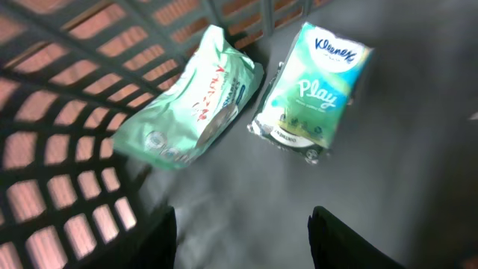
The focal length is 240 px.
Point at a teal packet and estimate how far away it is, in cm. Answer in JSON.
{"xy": [168, 134], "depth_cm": 17.7}
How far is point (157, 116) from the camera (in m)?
0.177
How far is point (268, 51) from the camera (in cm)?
21.7
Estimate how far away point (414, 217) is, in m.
0.202
